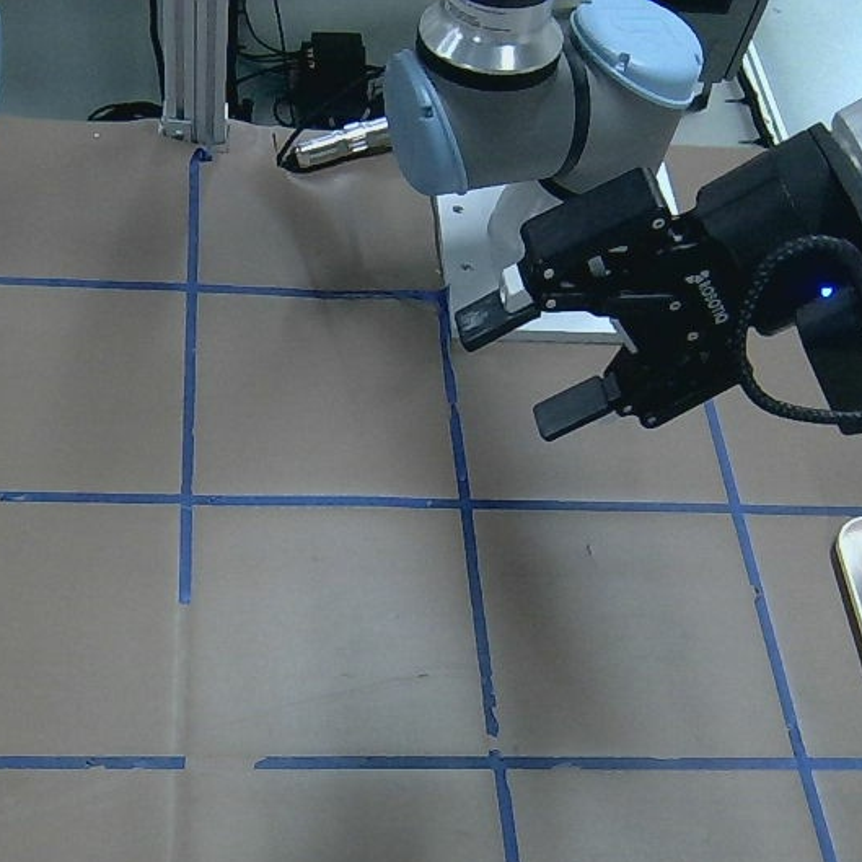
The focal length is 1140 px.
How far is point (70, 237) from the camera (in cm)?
111.5
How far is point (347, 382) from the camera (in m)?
1.041
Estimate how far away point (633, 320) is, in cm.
52.3
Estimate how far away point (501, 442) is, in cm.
101.7
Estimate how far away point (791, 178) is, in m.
0.472
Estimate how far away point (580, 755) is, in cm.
87.0
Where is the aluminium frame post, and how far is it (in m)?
(193, 31), 1.093 m
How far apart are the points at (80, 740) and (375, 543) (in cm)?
29.3
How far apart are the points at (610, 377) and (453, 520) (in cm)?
39.1
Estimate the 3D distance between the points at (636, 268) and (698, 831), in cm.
49.4
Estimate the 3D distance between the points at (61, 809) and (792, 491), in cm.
68.2
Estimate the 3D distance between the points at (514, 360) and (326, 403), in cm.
18.4
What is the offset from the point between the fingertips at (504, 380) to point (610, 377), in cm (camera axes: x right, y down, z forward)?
5.8, -0.5, 1.8
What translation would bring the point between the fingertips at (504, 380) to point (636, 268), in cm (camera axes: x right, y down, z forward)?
4.5, -3.8, -6.4
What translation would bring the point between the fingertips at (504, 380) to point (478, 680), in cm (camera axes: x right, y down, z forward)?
4.7, 17.5, 33.2
